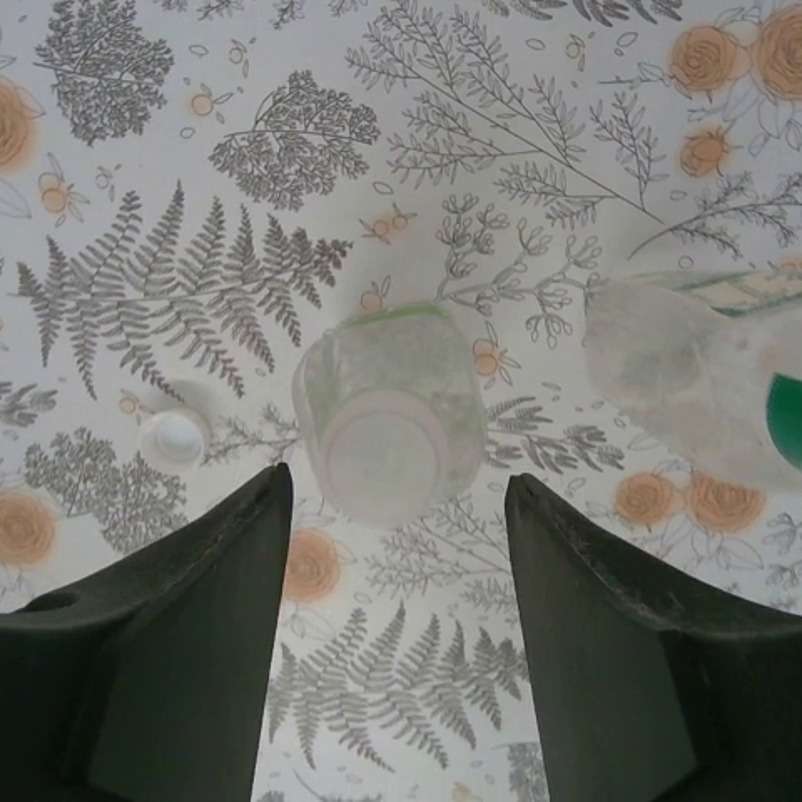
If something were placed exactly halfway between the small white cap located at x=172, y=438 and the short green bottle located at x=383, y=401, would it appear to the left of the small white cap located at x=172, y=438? No.
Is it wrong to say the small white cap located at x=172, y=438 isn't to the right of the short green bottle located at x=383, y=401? No.
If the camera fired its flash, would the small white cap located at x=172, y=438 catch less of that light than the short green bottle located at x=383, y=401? Yes.
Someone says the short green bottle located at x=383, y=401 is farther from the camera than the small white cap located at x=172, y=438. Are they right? No.
